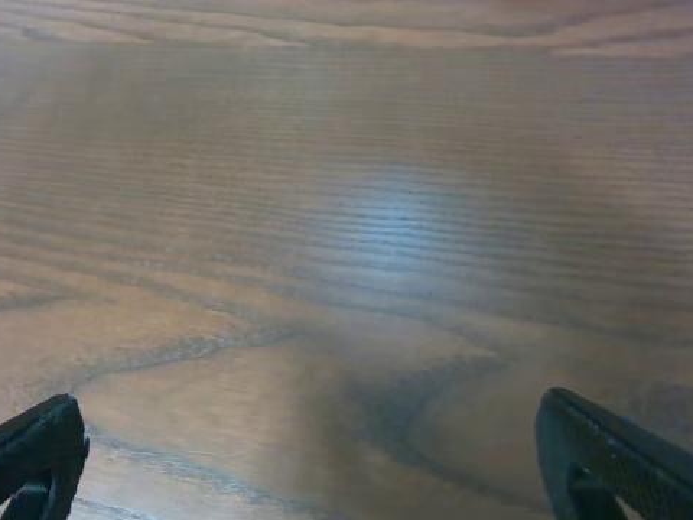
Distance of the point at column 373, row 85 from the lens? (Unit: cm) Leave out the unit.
26.4
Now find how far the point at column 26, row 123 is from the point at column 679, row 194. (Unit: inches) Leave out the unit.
13.7
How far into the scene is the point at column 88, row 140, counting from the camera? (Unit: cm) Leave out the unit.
25.4
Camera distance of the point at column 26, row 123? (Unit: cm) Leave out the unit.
26.3
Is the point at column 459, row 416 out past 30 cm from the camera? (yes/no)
No
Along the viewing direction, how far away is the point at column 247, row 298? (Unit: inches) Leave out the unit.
8.1
